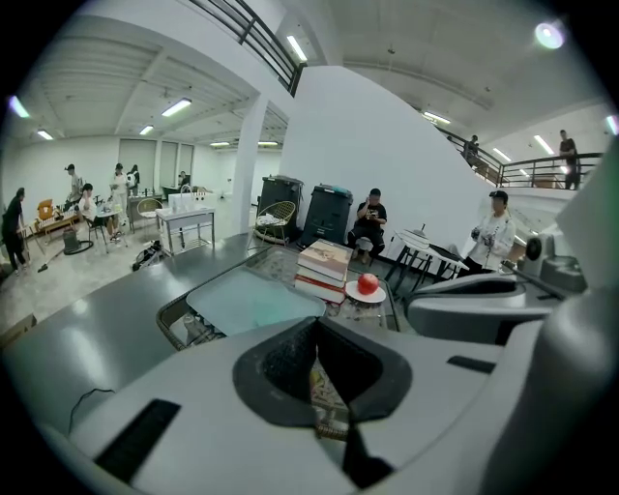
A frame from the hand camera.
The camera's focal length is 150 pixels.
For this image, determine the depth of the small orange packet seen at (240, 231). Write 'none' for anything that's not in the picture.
none
Give the pixel coordinates of any tray. Write 'none' for anything that's not in the picture.
(248, 300)
depth from camera for the spot at (274, 313)
About 0.3m.
